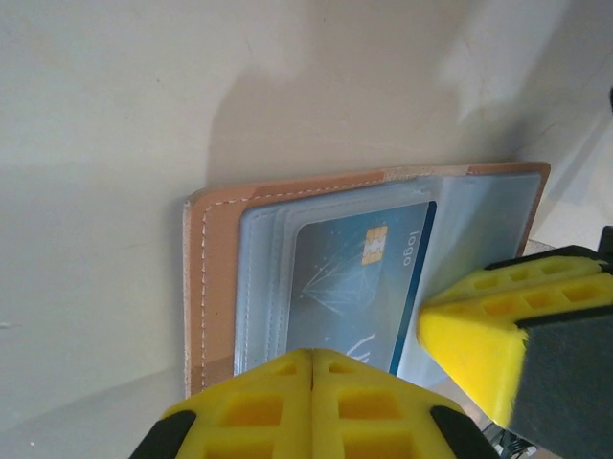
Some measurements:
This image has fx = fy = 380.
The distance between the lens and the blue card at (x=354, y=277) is 10.6 cm.
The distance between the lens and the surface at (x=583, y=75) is 16.9 cm.
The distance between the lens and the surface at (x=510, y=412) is 11.6 cm.
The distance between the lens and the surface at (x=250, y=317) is 8.9 cm.
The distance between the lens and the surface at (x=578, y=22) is 14.9 cm.
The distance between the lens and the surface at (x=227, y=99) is 7.6 cm.
